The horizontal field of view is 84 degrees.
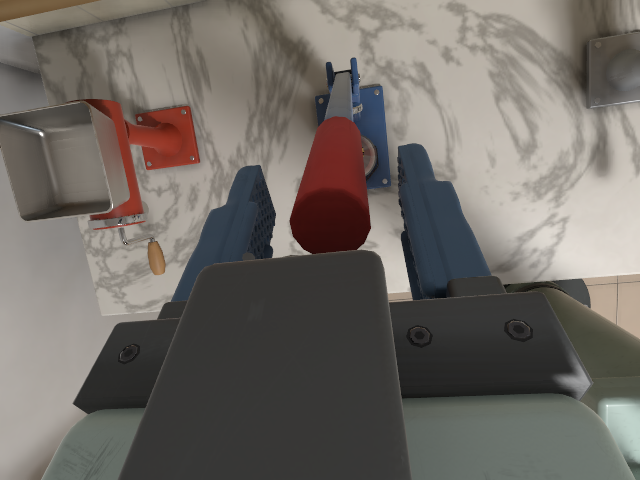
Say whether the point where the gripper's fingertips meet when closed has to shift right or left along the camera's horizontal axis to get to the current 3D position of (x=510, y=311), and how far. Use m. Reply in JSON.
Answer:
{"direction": "right", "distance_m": 0.031}

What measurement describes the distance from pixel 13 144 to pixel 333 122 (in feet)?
1.689

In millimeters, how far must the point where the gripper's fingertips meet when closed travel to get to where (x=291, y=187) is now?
582

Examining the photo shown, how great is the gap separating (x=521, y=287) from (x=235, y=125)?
1343mm

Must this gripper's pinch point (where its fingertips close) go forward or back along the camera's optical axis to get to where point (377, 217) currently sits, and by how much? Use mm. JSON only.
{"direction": "forward", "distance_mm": 563}

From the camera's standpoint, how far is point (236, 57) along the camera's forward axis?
2.270ft

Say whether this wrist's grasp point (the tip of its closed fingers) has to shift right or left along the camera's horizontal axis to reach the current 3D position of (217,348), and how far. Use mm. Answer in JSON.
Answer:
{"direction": "left", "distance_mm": 19}

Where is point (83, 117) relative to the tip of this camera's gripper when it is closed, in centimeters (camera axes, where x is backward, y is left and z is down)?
(-32.0, 32.5, -14.0)

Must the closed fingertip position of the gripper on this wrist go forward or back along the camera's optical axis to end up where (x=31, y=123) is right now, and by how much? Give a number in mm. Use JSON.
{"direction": "forward", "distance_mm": 323}

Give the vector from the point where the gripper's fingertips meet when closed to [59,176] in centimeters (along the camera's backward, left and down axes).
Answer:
(-36.1, 38.7, -6.8)

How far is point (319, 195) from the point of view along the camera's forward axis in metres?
0.106

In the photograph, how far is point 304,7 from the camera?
0.661 metres

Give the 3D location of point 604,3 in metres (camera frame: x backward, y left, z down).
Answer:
(-0.604, -0.487, -0.405)

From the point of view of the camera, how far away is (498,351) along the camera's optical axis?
63mm

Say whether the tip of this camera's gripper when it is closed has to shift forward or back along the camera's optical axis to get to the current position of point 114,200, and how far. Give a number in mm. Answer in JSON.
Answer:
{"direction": "forward", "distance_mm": 305}

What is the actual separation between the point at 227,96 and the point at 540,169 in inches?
24.53

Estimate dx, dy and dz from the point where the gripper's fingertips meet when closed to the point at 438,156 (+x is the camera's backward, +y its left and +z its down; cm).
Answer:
(-52.7, -22.4, -13.6)

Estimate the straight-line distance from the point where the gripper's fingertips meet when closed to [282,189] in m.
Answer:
0.587

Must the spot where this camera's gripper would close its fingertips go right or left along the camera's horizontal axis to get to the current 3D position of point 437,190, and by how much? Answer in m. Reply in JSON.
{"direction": "right", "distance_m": 0.033}

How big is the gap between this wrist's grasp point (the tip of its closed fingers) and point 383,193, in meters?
0.570
